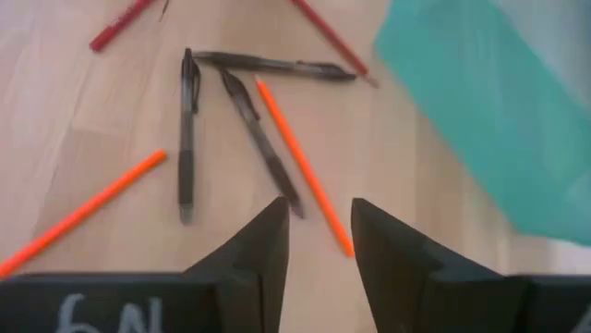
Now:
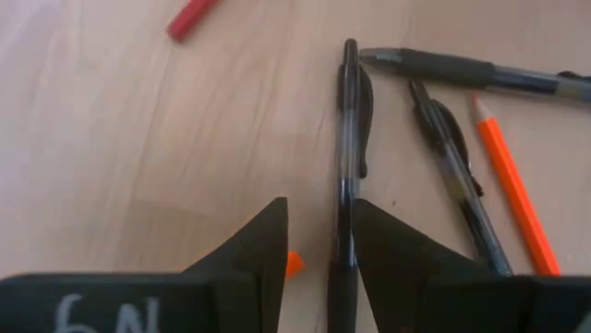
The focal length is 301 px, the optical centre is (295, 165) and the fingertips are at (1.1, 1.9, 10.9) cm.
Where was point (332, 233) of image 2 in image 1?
[180, 139]
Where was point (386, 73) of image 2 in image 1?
[207, 63]
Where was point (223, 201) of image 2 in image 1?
[121, 131]
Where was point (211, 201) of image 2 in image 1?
[114, 129]
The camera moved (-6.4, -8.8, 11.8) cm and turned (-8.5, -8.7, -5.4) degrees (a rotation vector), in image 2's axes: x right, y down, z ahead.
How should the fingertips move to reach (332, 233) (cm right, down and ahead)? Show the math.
In image 1: (180, 139)
Lens distortion: small
Corrected for the turn = (180, 139) rotated by (8.5, 8.7, 5.4) degrees = (233, 87)
Disparity in y = 87 − 233 = -146 px
Pixels from centre = 87 − 165 = -78 px
Depth = (focal length × move down − pixels from centre × move ahead) ÷ disparity = (301 × (-8.8) − (-78) × 11.8) ÷ (-146) = (-2648.8 − (-920.4)) ÷ (-146) = -1728.4 ÷ (-146) = 11.8 cm
Right of the camera = (x − centre x) × depth ÷ focal length = (332 − 295) × 11.8 ÷ 301 = 1.5 cm
Down from the camera = (y − centre y) × depth ÷ focal length = (233 − 165) × 11.8 ÷ 301 = 2.7 cm
From the fingertips = (right, down, depth) − fingertips = (1.5, 2.7, 11.8) − (1.1, 1.9, 10.9) = (0.4, 0.8, 0.9) cm
Between the fingers? maybe
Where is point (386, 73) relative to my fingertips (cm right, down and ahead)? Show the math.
In image 1: (207, 63)
Lens distortion: small
Corrected for the turn = (207, 63) rotated by (8.5, 8.7, 5.4) degrees = (263, 8)
Disparity in x = 263 − 386 = -123 px
Pixels from centre = 263 − 295 = -32 px
Depth = (focal length × move right − pixels from centre × move ahead) ÷ disparity = (301 × (-6.4) − (-32) × 11.8) ÷ (-123) = (-1926.4 − (-377.6)) ÷ (-123) = -1548.8 ÷ (-123) = 12.6 cm
Right of the camera = (x − centre x) × depth ÷ focal length = (386 − 295) × 12.6 ÷ 301 = 3.8 cm
Down from the camera = (y − centre y) × depth ÷ focal length = (73 − 165) × 12.6 ÷ 301 = -3.9 cm
From the fingertips = (right, down, depth) − fingertips = (3.8, -3.9, 12.6) − (1.1, 1.9, 10.9) = (2.7, -5.8, 1.7) cm
Between the fingers? no
